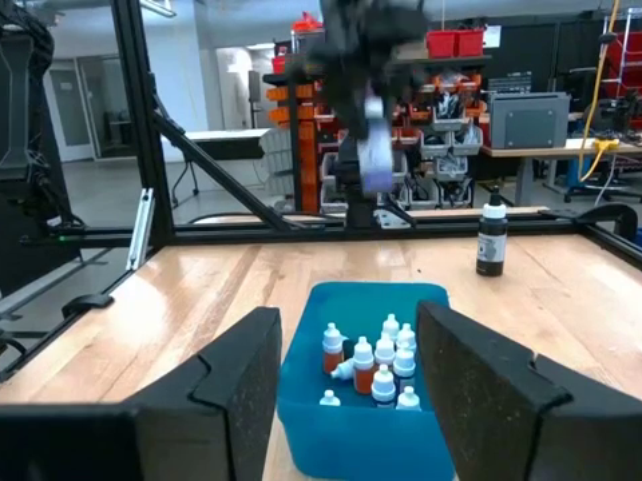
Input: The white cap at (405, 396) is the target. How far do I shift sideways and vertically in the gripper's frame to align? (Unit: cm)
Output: 6.3 centimetres to the right, 17.8 centimetres down
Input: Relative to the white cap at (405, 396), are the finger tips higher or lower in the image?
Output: higher
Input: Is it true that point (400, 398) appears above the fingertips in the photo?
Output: no
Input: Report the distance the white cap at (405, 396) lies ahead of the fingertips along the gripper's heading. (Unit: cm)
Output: 18.2 centimetres
